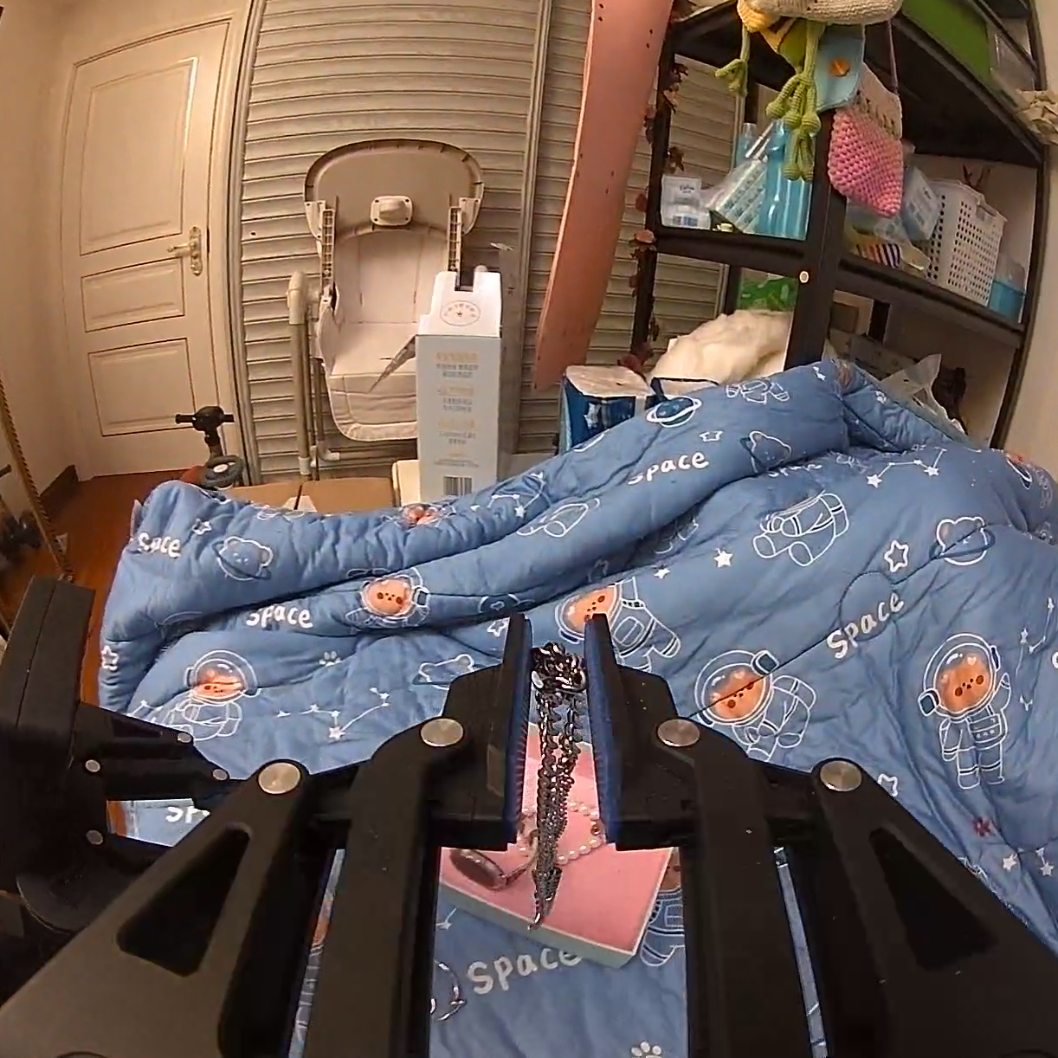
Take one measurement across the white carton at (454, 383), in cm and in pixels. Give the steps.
True size: about 11.2 cm
Edge pixels: (416, 383), (498, 384)
Apparent size = sqrt((498 - 416)^2 + (384 - 383)^2) = 82 px
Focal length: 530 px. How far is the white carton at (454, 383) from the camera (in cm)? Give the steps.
Distance from the camera = focal length * true size / apparent size = 530 * 11.2 / 82 = 72.4 cm
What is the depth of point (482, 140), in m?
1.290
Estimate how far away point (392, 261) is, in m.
1.323
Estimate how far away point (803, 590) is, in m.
0.372
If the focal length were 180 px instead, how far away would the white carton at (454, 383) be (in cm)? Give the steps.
Distance from the camera = focal length * true size / apparent size = 180 * 11.2 / 82 = 24.6 cm
